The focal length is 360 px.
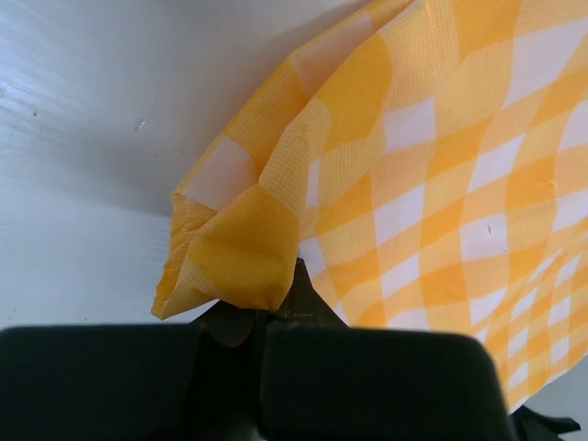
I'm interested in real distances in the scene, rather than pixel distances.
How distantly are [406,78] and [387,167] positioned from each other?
3.6 centimetres

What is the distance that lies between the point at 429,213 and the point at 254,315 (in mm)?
120

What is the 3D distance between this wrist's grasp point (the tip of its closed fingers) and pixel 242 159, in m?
0.053

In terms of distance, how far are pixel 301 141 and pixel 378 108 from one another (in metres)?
0.032

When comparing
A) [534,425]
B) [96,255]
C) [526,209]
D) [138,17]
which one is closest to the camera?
[138,17]

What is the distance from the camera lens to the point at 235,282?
98 millimetres

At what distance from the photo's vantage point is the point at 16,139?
0.304 feet

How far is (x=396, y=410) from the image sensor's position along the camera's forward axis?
0.030 meters

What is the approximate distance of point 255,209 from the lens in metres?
0.100

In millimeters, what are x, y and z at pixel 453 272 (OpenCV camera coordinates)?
(96, 29, 216)

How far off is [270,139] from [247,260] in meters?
0.038

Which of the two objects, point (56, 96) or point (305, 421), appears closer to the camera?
point (305, 421)

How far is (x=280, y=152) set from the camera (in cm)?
10.1

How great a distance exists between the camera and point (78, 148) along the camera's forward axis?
100 millimetres

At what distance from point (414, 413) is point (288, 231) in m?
0.075

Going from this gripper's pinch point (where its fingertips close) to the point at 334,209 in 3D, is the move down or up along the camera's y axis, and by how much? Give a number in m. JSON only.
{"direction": "up", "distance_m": 0.022}

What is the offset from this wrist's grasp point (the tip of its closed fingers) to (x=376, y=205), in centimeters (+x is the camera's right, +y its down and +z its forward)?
(4.1, -2.4, 0.3)

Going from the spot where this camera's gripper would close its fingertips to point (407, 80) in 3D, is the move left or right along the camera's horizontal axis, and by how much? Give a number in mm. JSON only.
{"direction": "right", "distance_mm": 42}

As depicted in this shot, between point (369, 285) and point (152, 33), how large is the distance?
0.493 feet

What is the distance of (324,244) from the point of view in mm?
153

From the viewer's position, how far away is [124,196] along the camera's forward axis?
4.54 inches

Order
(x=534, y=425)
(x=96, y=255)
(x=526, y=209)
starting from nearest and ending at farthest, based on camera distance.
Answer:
(x=96, y=255)
(x=526, y=209)
(x=534, y=425)

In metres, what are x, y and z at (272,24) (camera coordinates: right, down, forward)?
(-0.006, -0.053, 0.095)

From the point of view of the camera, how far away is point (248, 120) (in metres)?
0.108

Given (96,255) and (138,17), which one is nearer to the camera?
(138,17)

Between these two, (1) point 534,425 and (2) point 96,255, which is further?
(1) point 534,425

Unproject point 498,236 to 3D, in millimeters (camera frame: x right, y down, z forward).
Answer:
(120, 7, 210)
